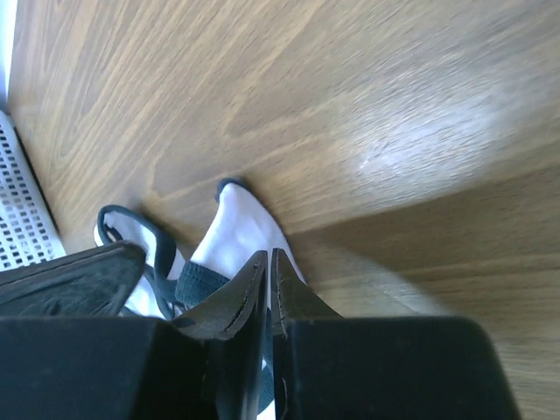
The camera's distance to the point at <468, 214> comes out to 11 cm.
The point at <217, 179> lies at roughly 20 cm from the camera.
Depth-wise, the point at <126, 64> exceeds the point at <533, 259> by 13 cm.
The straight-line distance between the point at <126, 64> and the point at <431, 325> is 26 cm.
